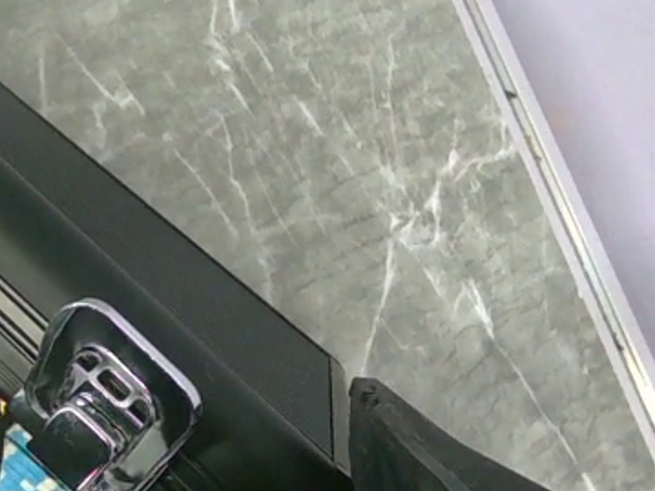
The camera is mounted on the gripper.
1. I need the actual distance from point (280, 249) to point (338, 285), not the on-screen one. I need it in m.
0.035
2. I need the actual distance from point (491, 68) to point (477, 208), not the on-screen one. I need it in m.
0.095
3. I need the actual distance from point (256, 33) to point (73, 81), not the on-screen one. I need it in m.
0.105
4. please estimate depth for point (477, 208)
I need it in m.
0.445
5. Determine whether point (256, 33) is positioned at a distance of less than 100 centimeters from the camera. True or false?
True
